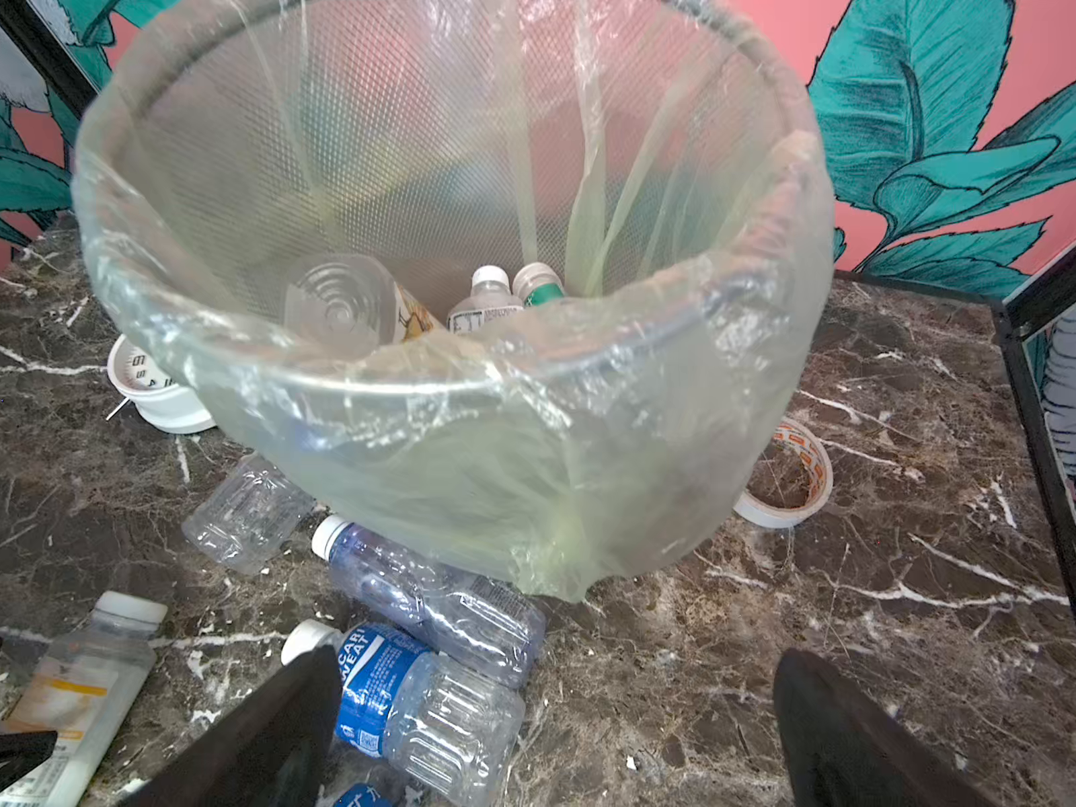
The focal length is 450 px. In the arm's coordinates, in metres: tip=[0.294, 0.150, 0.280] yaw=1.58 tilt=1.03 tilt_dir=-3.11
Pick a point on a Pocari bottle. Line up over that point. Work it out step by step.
Pocari bottle: pixel (426, 715)
Where the gripper would land: (561, 707)
Error right in the image ≈ -0.080 m
Error up in the image ≈ -0.004 m
Image right, in the arm's axes = (cos(yaw), sin(yaw)) = (cos(1.58), sin(1.58)) = (-0.009, 1.000)
Image up, in the arm's axes = (-sin(yaw), cos(yaw)) = (-1.000, -0.009)
Move = error right * image right + error up * image up = -0.080 * (-0.009, 1.000) + (-0.004) * (-1.000, -0.009) = (0.005, -0.080) m
Target = tip + move = (0.294, 0.150) + (0.005, -0.080) = (0.299, 0.070) m
Distance to move = sqrt(0.005^2 + (-0.080)^2) = 0.080 m
Lined up before moving (within 0.02 m)? 0.080 >= 0.02, so no
